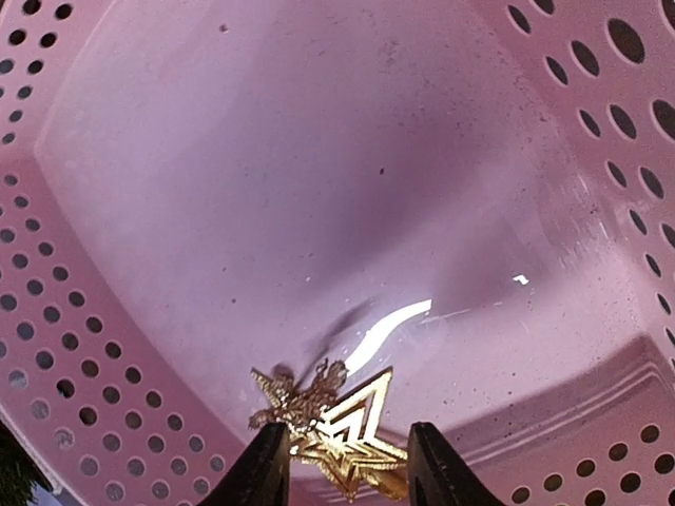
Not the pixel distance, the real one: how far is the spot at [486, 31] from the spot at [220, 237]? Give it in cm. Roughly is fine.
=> Roughly 11 cm
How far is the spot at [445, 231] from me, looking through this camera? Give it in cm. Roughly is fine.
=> Roughly 11 cm
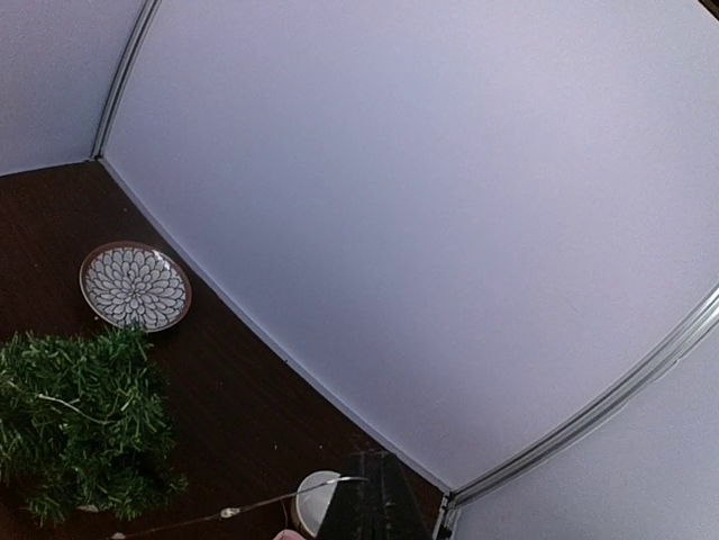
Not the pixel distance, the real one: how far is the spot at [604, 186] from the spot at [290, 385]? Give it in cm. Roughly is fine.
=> Roughly 62 cm
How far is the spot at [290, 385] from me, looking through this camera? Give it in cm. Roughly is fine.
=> Roughly 67 cm
